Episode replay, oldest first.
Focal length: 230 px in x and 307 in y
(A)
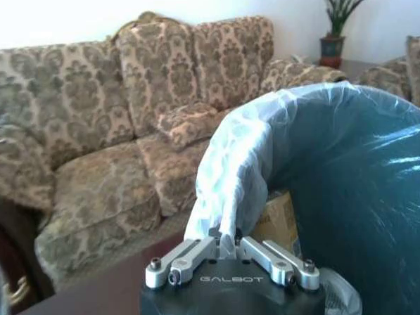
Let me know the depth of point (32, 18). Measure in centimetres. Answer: 149 cm.
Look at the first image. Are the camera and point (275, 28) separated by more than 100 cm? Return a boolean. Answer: True
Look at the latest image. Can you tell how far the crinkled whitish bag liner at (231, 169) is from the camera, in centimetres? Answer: 22 cm.
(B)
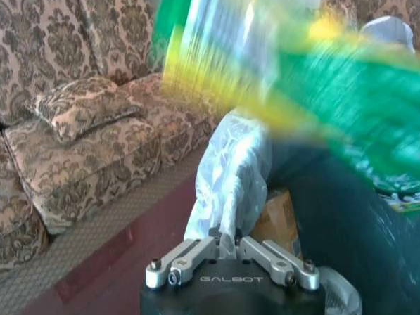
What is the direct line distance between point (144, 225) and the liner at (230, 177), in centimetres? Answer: 58 cm.
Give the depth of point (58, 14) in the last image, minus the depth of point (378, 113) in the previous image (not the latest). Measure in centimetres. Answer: 102 cm.
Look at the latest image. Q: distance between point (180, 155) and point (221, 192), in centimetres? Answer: 111 cm.
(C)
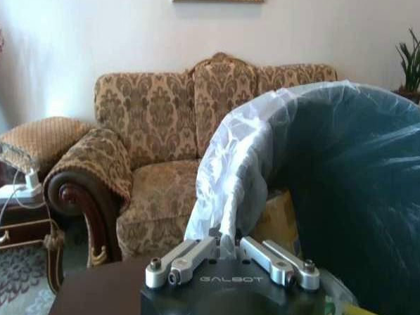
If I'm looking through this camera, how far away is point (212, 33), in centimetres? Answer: 202 cm.
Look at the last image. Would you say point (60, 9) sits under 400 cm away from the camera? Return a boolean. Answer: True
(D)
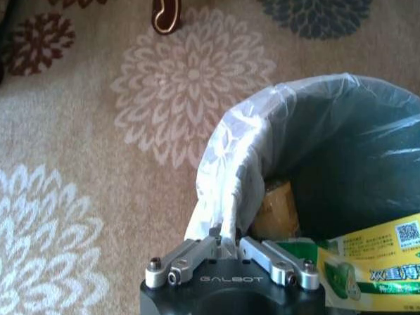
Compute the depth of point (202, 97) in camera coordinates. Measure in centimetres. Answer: 64 cm.
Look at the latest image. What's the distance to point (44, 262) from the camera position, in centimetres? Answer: 49 cm.
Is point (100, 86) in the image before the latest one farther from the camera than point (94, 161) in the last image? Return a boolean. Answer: True
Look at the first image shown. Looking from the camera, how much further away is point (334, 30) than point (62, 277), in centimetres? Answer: 139 cm.
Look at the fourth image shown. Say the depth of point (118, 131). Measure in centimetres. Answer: 61 cm.
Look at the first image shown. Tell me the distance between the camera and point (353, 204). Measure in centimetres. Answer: 29 cm.
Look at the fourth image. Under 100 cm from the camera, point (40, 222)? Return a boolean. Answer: True
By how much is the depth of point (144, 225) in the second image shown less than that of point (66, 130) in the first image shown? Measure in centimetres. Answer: 69 cm.
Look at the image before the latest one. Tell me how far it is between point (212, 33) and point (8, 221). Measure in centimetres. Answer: 173 cm.
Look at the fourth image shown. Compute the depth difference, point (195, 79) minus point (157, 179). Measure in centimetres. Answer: 10 cm.
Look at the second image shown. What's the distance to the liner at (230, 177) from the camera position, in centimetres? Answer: 22 cm.
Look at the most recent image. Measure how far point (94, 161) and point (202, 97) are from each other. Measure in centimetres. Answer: 31 cm.
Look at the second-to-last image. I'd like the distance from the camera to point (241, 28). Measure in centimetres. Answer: 206 cm.
